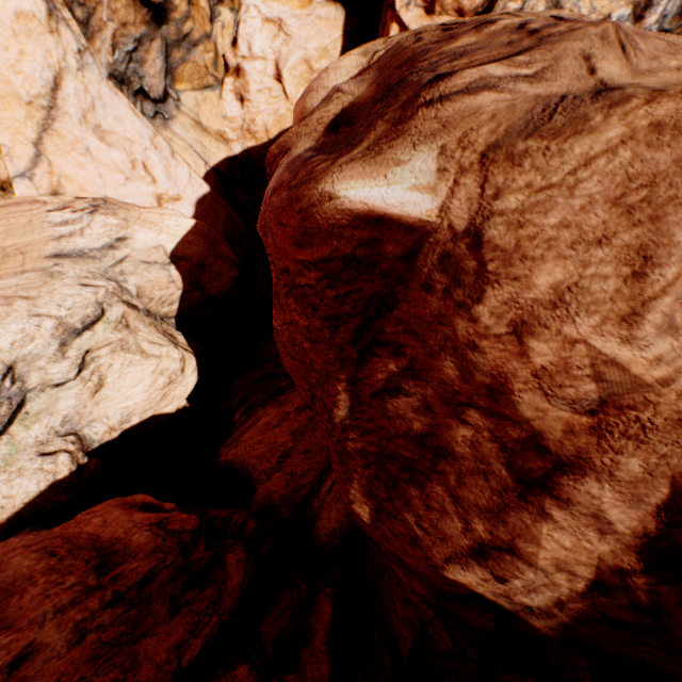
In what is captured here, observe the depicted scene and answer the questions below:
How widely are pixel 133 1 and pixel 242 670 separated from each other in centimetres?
2537

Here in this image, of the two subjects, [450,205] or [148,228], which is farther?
[148,228]

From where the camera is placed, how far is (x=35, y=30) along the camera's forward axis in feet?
35.6

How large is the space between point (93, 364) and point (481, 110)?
10792mm

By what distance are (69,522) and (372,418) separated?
679 centimetres

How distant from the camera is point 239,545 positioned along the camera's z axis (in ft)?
30.4

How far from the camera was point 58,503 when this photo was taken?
7953 mm

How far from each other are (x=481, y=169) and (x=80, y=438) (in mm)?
11322

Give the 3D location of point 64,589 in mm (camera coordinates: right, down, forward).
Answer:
(-4862, 4375, 5996)

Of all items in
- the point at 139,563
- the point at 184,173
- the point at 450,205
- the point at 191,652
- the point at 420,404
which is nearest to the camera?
the point at 450,205

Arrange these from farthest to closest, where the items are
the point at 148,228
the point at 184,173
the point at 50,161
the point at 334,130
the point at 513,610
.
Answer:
the point at 184,173
the point at 50,161
the point at 148,228
the point at 334,130
the point at 513,610

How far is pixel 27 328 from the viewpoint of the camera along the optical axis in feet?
26.1

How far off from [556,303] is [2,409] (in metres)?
11.0

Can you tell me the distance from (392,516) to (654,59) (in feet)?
29.4

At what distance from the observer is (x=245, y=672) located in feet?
20.5

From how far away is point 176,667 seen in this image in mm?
5914

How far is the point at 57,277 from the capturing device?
347 inches

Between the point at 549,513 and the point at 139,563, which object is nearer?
the point at 549,513

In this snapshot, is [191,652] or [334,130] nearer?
[191,652]

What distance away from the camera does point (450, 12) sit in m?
17.9

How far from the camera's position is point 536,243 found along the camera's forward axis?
12.2ft

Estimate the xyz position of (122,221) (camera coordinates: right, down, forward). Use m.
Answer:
(-6.70, -3.67, 10.43)

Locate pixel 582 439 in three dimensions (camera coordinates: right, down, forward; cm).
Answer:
(264, 108, 372)
